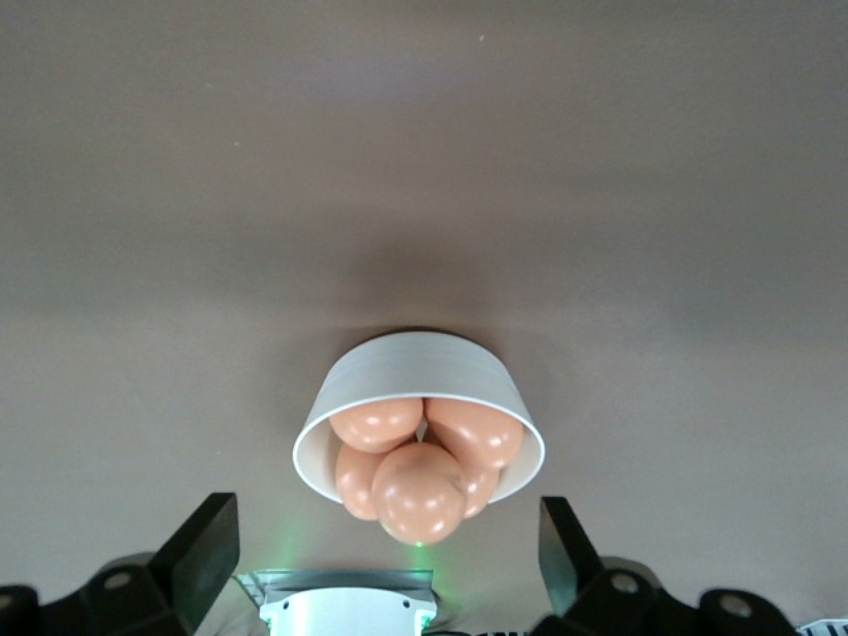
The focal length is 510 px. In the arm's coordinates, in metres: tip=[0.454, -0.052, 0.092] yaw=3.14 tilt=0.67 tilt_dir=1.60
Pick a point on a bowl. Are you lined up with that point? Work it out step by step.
Bowl: at (423, 366)
Spot straight below the gripper: (393, 383)
Error right in the image ≈ 0.012 m
Error up in the image ≈ -0.006 m (measured parallel to the ground, though from here the point appears above the landing spot)
Image right, in the arm's axes = (cos(yaw), sin(yaw)) = (cos(3.14), sin(3.14)) = (-1.000, 0.002)
Image up, in the arm's axes = (-sin(yaw), cos(yaw)) = (-0.002, -1.000)
Move = error right × image right + error up × image up = 0.012 × (-1.000, 0.002) + (-0.006) × (-0.002, -1.000) = (-0.012, 0.006) m
Goal = tip + move = (0.454, -0.052) + (-0.012, 0.006) = (0.442, -0.046) m
Length of the move = √((-0.012)² + 0.006²) = 0.013 m
Lined up (within 0.02 m)? 0.013 < 0.02, so yes
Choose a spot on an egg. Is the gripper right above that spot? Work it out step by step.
Egg: at (419, 492)
Spot straight below the gripper: (393, 383)
Error right in the image ≈ 0.008 m
Error up in the image ≈ -0.038 m
Image right, in the arm's axes = (cos(yaw), sin(yaw)) = (cos(3.14), sin(3.14)) = (-1.000, 0.002)
Image up, in the arm's axes = (-sin(yaw), cos(yaw)) = (-0.002, -1.000)
Move = error right × image right + error up × image up = 0.008 × (-1.000, 0.002) + (-0.038) × (-0.002, -1.000) = (-0.008, 0.038) m
Goal = tip + move = (0.454, -0.052) + (-0.008, 0.038) = (0.446, -0.014) m
Length of the move = √((-0.008)² + 0.038²) = 0.039 m
Lined up (within 0.02 m)? 0.039 ≥ 0.02, so no
